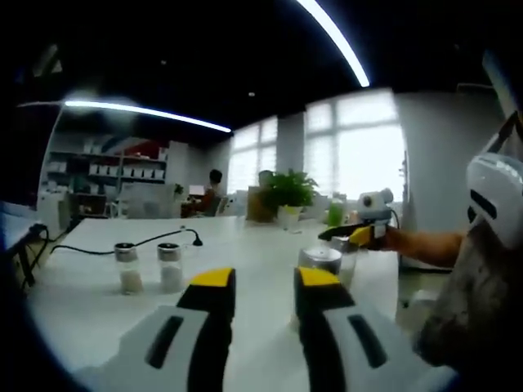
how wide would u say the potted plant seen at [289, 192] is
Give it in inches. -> 13.1 inches.
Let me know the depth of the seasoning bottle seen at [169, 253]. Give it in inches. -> 10.2 inches.
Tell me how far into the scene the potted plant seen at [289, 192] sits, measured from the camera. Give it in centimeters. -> 109.5 centimeters.
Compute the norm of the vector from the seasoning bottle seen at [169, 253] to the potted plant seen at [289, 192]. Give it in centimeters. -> 90.6 centimeters.
